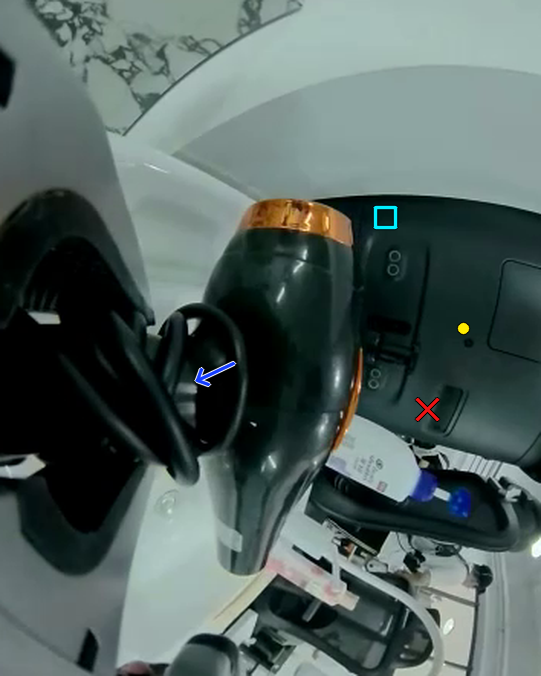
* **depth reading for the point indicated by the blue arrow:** 9.1 centimetres.
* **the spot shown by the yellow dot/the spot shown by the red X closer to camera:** The spot shown by the yellow dot.
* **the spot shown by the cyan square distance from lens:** 40.3 centimetres.
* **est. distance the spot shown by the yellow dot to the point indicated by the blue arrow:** 45.9 centimetres.
